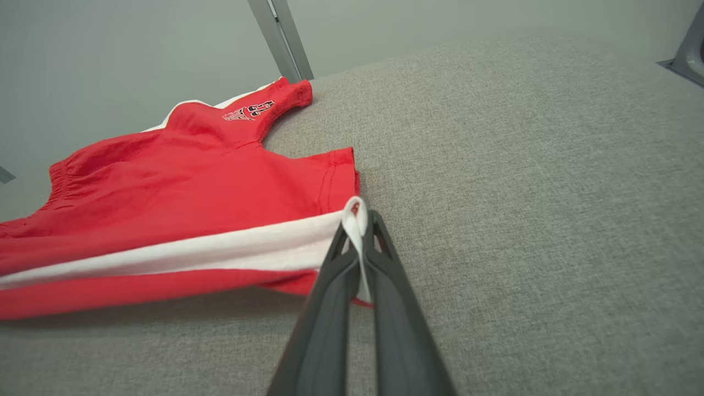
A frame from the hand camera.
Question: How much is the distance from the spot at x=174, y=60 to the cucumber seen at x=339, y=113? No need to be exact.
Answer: I don't see the cucumber anywhere in the frame.

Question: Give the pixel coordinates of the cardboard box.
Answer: I can't tell, because I don't see any cardboard box.

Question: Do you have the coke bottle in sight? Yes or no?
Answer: No.

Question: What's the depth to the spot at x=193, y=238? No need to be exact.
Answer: Around 0.15 m.

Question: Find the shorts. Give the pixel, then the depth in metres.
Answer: x=181, y=160, 0.23 m

